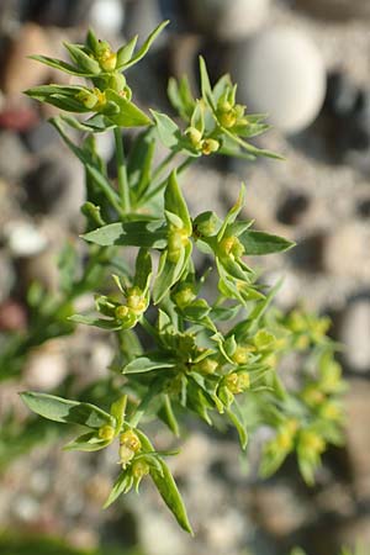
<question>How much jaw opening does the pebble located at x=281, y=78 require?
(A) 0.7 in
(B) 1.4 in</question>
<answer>(A) 0.7 in</answer>
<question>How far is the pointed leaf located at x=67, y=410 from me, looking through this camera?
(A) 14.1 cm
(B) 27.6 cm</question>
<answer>(A) 14.1 cm</answer>
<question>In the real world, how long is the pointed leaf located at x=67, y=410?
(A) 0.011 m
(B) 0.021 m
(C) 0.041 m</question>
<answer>(A) 0.011 m</answer>
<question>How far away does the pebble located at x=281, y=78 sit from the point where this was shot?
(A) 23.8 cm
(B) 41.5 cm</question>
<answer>(A) 23.8 cm</answer>
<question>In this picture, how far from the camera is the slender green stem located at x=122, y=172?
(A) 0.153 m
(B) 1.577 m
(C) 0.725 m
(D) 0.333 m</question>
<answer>(A) 0.153 m</answer>
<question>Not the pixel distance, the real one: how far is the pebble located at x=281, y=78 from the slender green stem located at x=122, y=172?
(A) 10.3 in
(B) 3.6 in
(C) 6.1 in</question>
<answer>(B) 3.6 in</answer>
